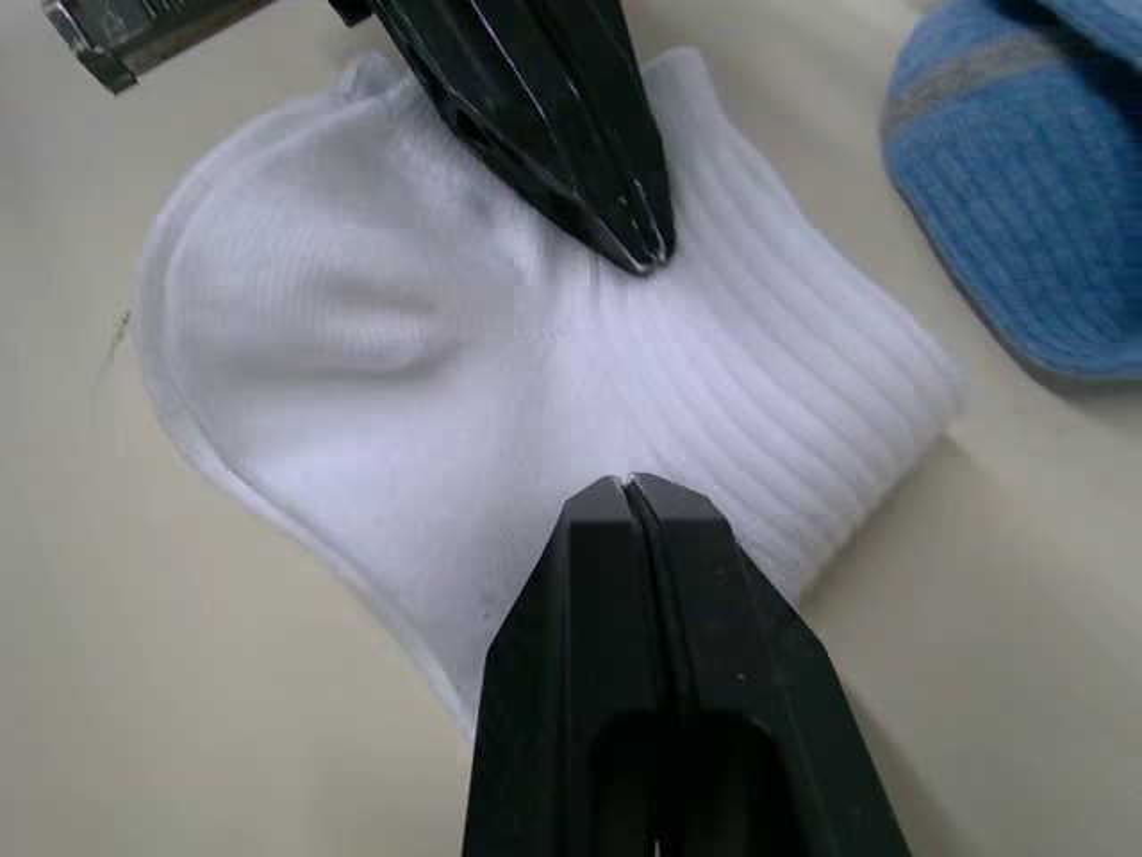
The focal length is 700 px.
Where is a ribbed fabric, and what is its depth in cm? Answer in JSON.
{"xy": [382, 352], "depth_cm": 11.1}
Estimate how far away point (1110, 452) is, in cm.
10.5
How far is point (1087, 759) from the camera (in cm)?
9.0
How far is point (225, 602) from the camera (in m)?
0.11
